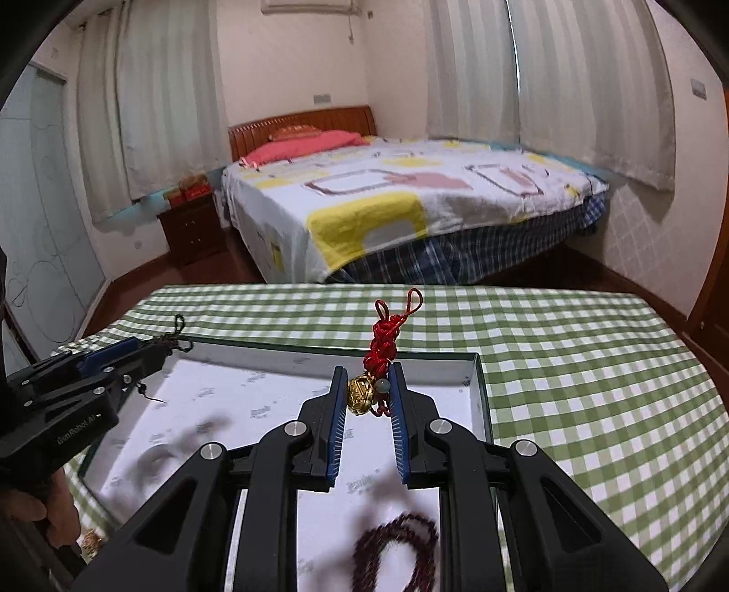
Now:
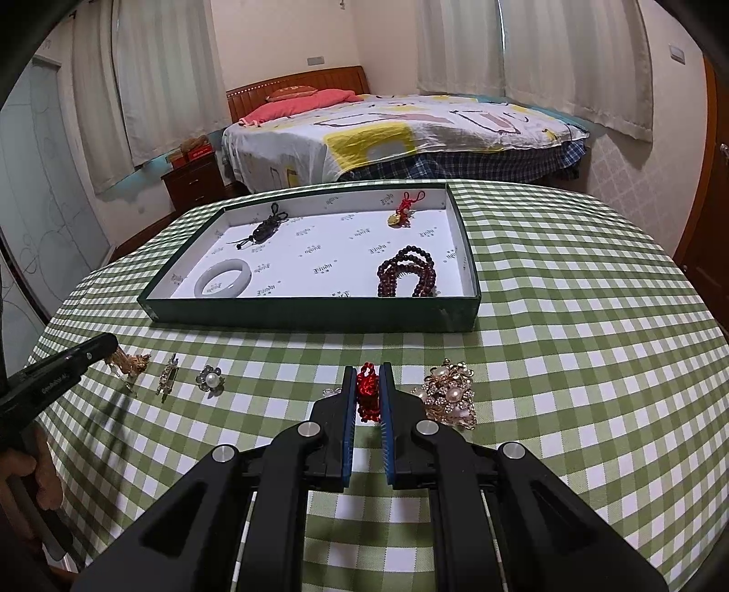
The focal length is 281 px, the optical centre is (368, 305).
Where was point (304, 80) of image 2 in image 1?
[308, 119]
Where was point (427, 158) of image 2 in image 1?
[440, 240]
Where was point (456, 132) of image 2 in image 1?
[476, 203]
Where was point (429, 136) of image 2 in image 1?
[444, 211]
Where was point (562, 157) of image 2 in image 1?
[582, 214]
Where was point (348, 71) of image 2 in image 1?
[355, 111]
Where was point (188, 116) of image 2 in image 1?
[188, 152]
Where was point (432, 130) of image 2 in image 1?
[448, 201]
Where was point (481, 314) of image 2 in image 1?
out of view
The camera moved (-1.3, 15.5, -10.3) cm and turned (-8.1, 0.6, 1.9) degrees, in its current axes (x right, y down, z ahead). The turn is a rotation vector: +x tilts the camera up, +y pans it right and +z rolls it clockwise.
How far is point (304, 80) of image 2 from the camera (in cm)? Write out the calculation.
Match in image 1: (308, 119)
Lens distortion: too large to triangulate
Depth ≈ 191.4 cm
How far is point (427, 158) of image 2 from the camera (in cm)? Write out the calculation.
Match in image 1: (440, 240)
Lens distortion: too large to triangulate
Depth ≈ 60.4 cm
